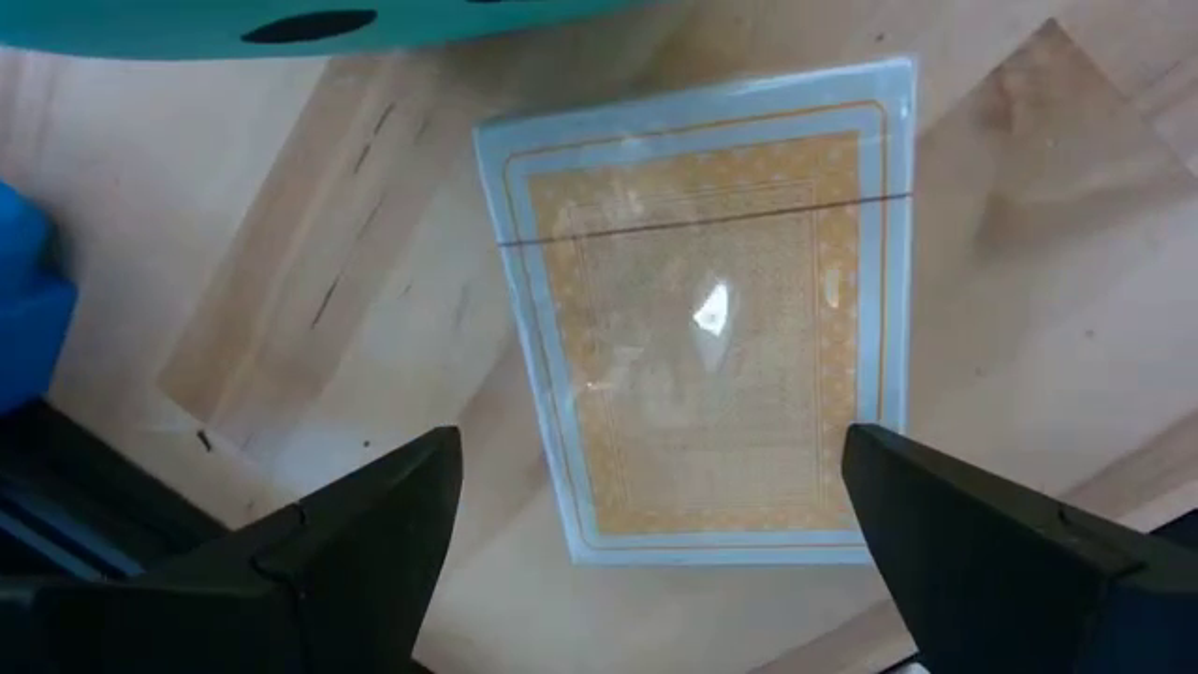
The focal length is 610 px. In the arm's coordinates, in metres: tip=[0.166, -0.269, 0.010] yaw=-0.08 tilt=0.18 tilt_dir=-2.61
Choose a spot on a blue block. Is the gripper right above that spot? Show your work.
Blue block: at (29, 298)
Spot straight below the gripper: (662, 427)
Gap right in the image: about -0.148 m
Gap up in the image: about 0.014 m
Image right, in the arm's axes = (cos(yaw), sin(yaw)) = (cos(-0.08), sin(-0.08)) = (0.997, -0.080)
Image up, in the arm's axes = (-sin(yaw), cos(yaw)) = (0.080, 0.997)
Move = gap right * image right + gap up * image up = -0.148 * (0.997, -0.080) + 0.014 * (0.080, 0.997) = (-0.146, 0.026) m
Target = tip + move = (0.166, -0.269) + (-0.146, 0.026) = (0.020, -0.243) m
Length of the move = sqrt((-0.146)^2 + 0.026^2) = 0.148 m
Lined up (within 0.02 m)? 0.148 >= 0.02, so no
